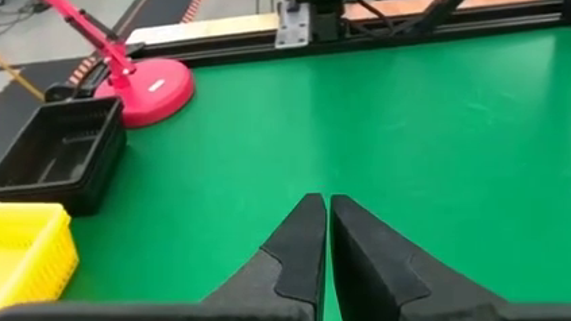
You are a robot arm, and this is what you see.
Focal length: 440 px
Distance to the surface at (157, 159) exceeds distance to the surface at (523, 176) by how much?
Around 10.3 centimetres
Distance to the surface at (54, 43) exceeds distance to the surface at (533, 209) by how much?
Around 255.1 centimetres
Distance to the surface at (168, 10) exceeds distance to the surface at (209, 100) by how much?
Around 250.7 centimetres
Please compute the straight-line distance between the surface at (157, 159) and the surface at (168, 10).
Around 289.6 centimetres
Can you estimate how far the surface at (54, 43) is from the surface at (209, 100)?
Around 285.0 centimetres
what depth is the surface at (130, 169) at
Around 53.7 centimetres
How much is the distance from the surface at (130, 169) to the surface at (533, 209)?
Around 44.2 centimetres
